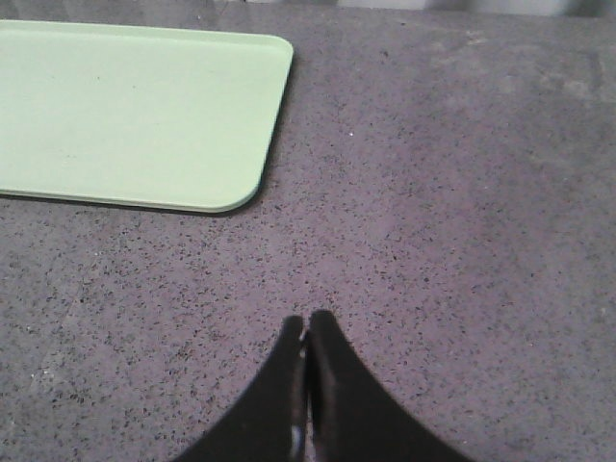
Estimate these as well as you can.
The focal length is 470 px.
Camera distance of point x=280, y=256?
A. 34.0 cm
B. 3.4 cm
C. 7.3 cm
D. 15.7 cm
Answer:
A
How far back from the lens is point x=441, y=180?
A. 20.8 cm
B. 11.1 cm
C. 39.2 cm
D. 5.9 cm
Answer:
C
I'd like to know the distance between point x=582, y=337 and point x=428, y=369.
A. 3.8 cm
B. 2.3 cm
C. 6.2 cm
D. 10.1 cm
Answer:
D
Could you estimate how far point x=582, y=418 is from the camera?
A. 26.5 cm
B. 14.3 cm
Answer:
A
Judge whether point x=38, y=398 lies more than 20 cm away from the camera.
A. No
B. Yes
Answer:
B
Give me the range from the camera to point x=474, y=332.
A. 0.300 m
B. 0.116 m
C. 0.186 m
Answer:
A
